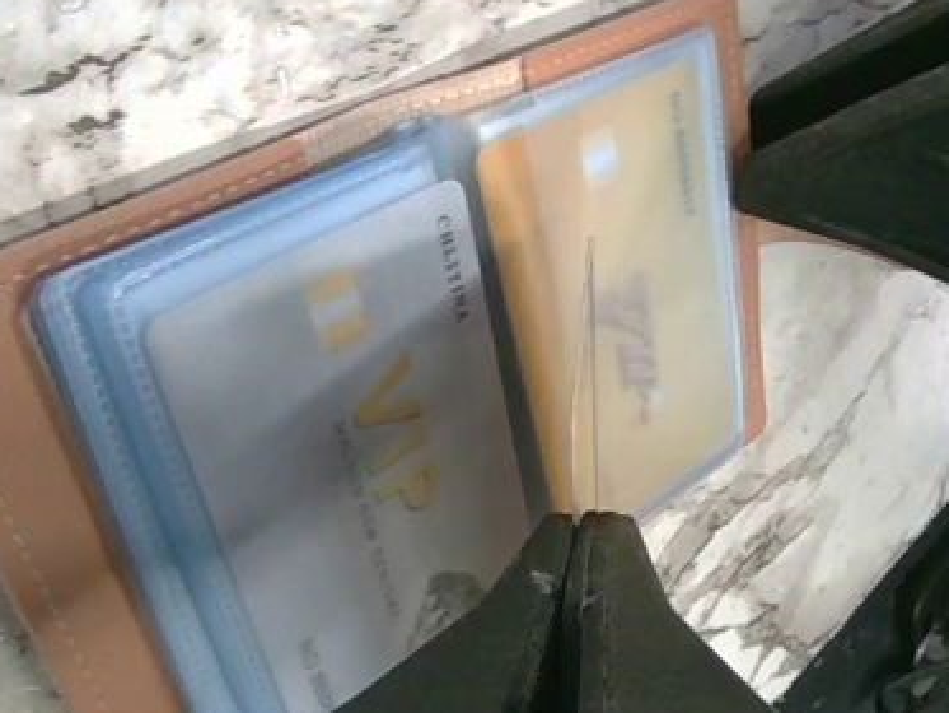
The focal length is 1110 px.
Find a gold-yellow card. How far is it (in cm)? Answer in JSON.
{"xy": [604, 161], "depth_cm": 20.2}
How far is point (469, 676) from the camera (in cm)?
8.8
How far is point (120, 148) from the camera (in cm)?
14.1
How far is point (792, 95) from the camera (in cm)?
23.0
